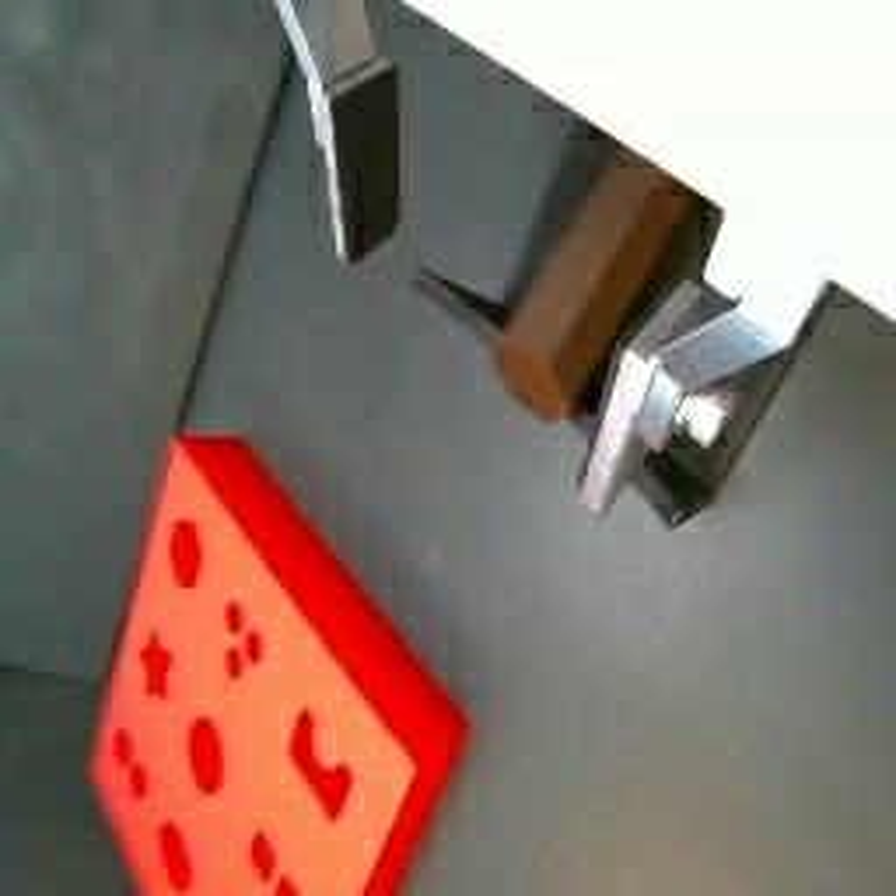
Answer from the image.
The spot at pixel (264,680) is 2.0 inches above the table.
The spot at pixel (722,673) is 0.0 inches above the table.
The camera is 9.9 inches above the table.
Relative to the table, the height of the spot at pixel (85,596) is 1.2 inches.
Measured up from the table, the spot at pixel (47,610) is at 1.9 inches.
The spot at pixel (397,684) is 0.9 inches above the table.
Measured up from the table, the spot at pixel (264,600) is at 2.0 inches.
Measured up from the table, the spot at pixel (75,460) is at 2.1 inches.
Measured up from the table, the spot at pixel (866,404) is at 0.0 inches.
